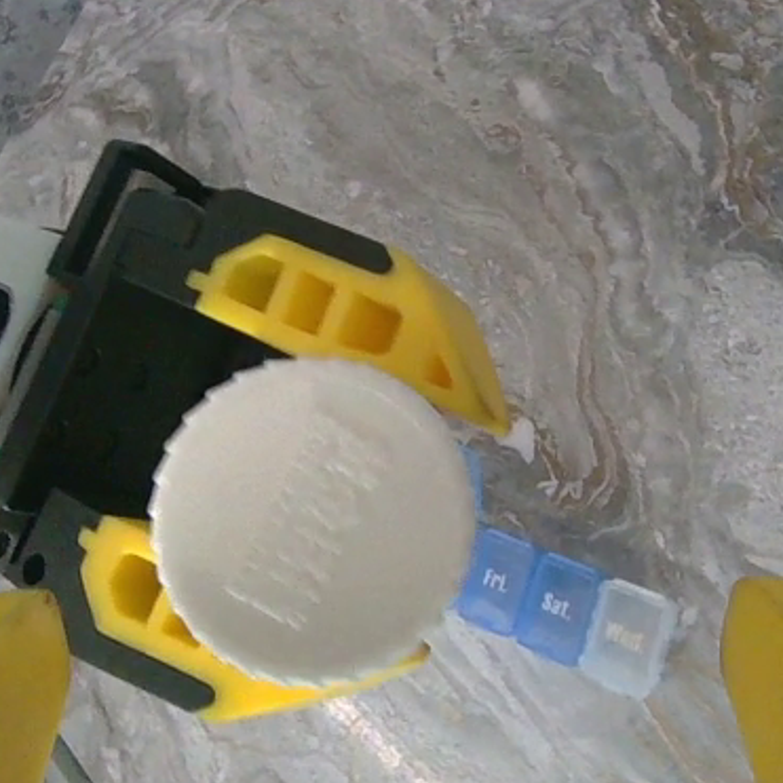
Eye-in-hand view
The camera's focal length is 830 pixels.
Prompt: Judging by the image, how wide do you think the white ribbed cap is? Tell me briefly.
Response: Just about 1.6 inches.

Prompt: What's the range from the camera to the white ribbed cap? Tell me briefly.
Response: About 4.0 inches from the camera.

